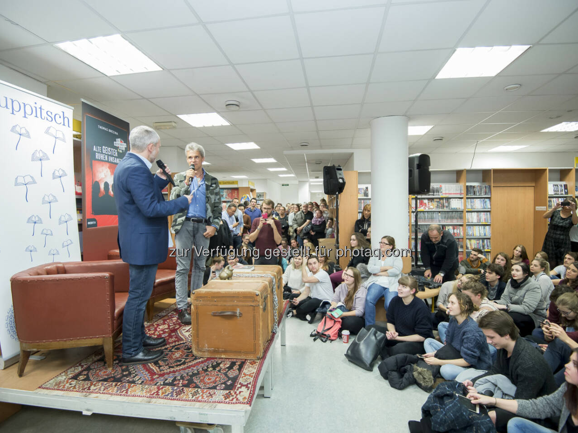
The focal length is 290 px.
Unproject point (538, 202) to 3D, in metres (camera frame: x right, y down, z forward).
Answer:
(6.19, -0.35, 6.97)

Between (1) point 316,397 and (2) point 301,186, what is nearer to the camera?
(1) point 316,397

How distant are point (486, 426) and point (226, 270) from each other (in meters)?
2.03

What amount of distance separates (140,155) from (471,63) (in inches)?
141

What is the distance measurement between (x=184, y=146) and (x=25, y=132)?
16.3 feet

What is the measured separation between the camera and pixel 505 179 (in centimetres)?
712

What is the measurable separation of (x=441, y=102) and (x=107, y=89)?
474 cm

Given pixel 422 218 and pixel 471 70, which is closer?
pixel 471 70

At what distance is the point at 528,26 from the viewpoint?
252cm

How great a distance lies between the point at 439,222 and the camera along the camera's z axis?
6.92 meters

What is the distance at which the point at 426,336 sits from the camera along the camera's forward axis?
2.88 m

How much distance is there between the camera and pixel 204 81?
3626mm

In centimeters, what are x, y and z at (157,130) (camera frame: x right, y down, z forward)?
(-259, -171, 578)

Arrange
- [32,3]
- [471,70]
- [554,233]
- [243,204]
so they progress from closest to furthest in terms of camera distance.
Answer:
[32,3]
[471,70]
[554,233]
[243,204]

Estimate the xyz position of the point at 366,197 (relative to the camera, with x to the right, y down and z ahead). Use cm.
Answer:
(191, -45, 700)

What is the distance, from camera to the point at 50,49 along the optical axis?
292 cm

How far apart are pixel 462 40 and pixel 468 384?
9.95 ft

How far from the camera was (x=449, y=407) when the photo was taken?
1.71 meters

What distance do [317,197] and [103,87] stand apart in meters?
19.8

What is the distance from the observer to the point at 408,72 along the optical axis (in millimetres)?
3364

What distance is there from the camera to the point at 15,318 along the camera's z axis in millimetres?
1905

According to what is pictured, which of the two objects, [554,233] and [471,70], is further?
[554,233]

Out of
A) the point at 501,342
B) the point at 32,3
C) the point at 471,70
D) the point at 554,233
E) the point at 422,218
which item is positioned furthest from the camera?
the point at 422,218
